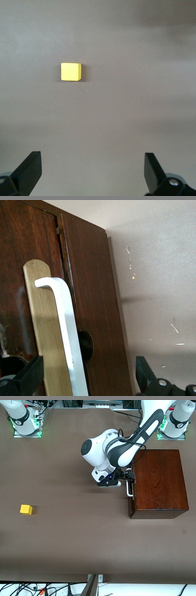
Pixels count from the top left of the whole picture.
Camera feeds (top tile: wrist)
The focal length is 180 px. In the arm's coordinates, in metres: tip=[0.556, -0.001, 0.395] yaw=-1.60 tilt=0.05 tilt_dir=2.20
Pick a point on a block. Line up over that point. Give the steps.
Block: pixel (71, 71)
Going straight down, the gripper lands at: (106, 93)
Error right in the image: about -0.098 m
Error up in the image: about 0.071 m
Image right, in the arm's axes = (cos(yaw), sin(yaw)) = (cos(-1.60), sin(-1.60)) = (-0.029, -1.000)
Image up, in the arm's axes = (-sin(yaw), cos(yaw)) = (1.000, -0.029)
Move = error right * image right + error up * image up = -0.098 * (-0.029, -1.000) + 0.071 * (1.000, -0.029) = (0.074, 0.096) m
Goal = tip + move = (0.556, -0.001) + (0.074, 0.096) = (0.630, 0.095) m
Length of the move = sqrt(0.074^2 + 0.096^2) = 0.121 m
Lined up already (within 0.02 m)? 0.121 >= 0.02, so no
